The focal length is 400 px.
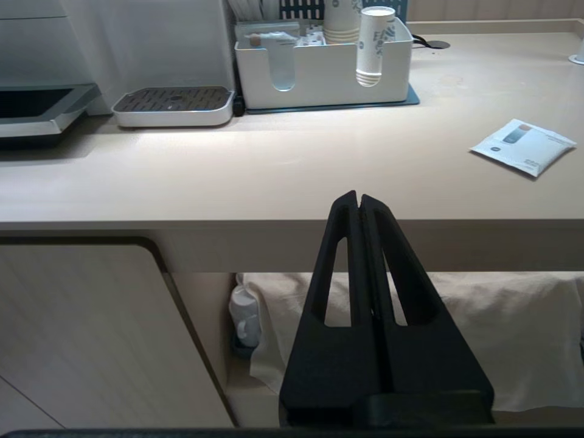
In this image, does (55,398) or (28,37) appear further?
(55,398)

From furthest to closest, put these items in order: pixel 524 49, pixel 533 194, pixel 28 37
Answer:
pixel 524 49
pixel 28 37
pixel 533 194

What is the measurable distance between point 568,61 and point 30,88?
3.234ft

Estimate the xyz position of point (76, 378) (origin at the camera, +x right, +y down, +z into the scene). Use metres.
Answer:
(-0.400, 0.299, 0.765)

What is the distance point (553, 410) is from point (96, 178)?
94.0 cm

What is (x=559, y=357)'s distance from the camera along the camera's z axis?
0.71m

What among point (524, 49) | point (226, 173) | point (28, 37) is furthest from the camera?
point (524, 49)

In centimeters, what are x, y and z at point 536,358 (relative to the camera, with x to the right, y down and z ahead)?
(47.8, 27.1, 72.3)

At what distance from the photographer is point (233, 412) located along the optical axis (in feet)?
2.87

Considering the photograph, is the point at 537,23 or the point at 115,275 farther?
the point at 537,23

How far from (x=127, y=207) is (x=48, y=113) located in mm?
212

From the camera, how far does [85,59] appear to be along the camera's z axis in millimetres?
632

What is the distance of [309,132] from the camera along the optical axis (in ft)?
2.00

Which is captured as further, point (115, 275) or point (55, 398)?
point (55, 398)

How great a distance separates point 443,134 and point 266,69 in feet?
0.96

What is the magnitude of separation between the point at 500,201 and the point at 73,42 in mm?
643

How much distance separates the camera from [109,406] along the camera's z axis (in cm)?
84.9

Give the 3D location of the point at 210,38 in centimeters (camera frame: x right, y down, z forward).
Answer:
(-12.7, -28.6, 63.9)

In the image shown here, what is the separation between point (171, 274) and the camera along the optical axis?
56.3cm

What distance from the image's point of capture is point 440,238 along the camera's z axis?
0.46m

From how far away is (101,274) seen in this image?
1.779 feet

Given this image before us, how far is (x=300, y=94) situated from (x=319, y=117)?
0.161 feet

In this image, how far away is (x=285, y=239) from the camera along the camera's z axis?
48.1 cm
